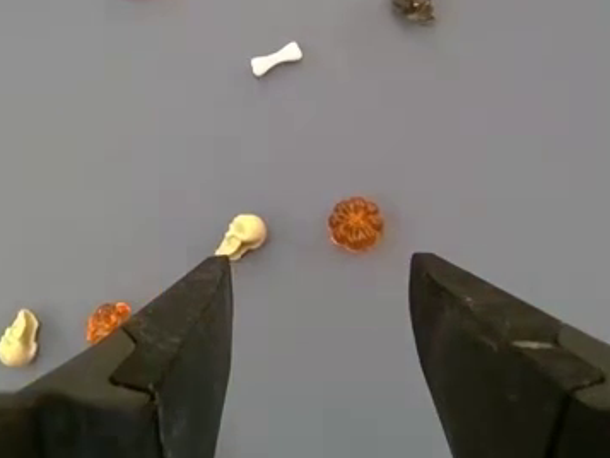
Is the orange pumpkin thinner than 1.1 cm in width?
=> No
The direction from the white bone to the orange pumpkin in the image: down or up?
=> Down
